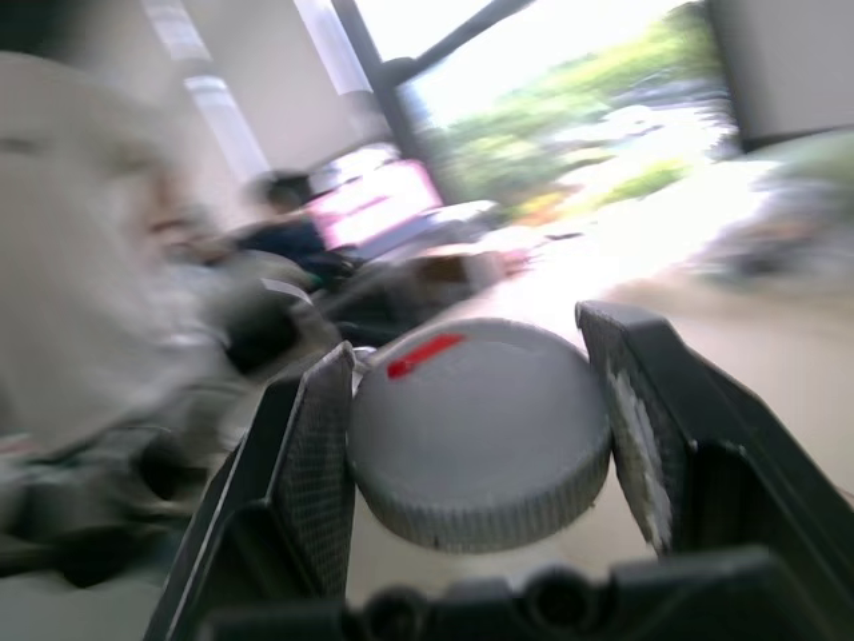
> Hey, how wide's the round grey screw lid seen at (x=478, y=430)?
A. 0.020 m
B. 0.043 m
B
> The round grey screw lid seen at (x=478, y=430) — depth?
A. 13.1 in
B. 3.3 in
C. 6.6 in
B
